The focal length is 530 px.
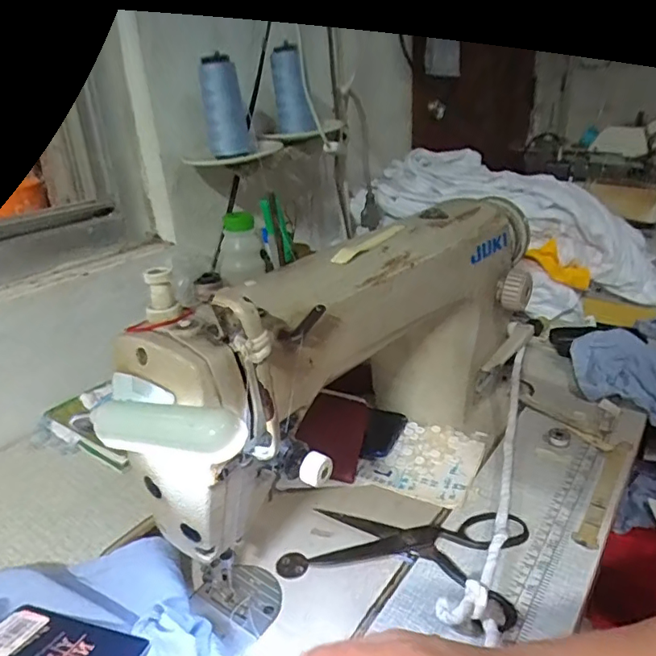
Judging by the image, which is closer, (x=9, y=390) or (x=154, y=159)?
(x=9, y=390)

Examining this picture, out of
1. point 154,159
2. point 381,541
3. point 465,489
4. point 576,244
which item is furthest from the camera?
point 576,244

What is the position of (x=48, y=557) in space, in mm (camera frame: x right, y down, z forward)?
(-225, 185, 430)

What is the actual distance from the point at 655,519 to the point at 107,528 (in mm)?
567

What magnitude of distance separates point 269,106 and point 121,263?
11.85 inches

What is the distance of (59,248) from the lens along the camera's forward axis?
86.7 cm

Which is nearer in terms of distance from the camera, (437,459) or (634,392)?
(437,459)

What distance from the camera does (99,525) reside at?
460mm

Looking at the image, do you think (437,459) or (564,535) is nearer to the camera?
(564,535)

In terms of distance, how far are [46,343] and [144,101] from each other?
0.31 meters

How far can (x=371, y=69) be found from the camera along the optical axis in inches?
41.16

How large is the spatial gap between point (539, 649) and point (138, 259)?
0.57 m

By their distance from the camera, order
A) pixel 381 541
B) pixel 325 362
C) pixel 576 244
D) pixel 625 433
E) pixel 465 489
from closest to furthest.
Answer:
1. pixel 325 362
2. pixel 381 541
3. pixel 465 489
4. pixel 625 433
5. pixel 576 244

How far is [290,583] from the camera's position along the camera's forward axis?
0.40 meters

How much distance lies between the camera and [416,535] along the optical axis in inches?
16.62

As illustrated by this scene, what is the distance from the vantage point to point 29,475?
1.731 ft

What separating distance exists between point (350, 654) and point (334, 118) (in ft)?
2.34

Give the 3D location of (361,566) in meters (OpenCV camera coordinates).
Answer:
(0.025, 0.181, 0.407)

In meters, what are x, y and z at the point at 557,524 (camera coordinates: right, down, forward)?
(0.188, 0.161, 0.439)

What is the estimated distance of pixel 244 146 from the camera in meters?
0.66

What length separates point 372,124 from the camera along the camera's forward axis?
1174mm

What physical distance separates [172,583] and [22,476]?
24.0 centimetres

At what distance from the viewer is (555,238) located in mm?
818
